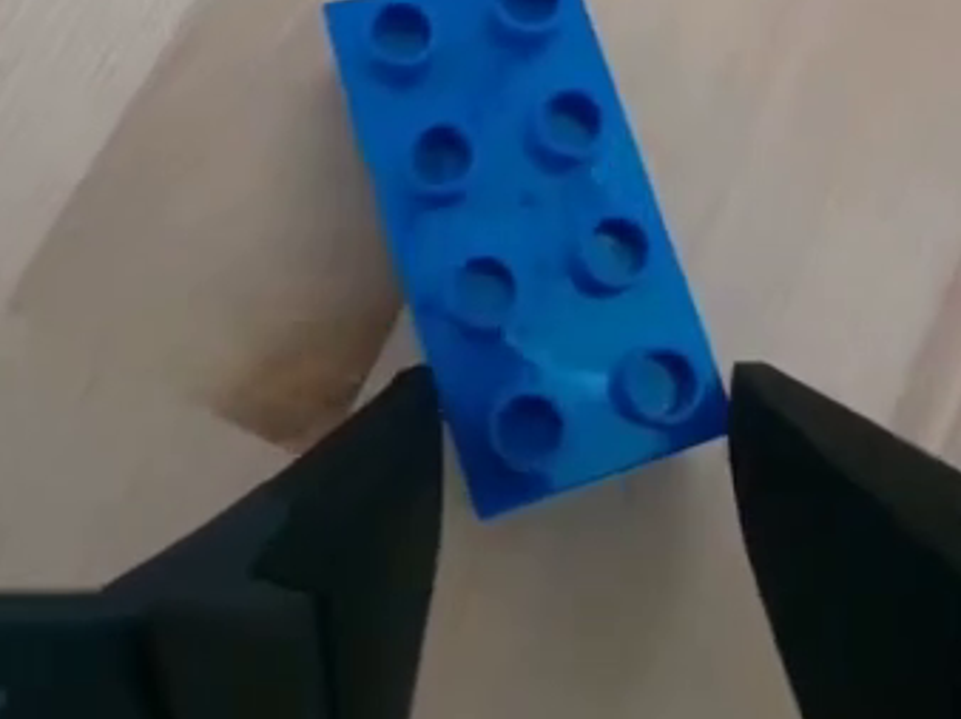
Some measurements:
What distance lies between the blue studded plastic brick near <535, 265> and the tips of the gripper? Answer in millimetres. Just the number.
18
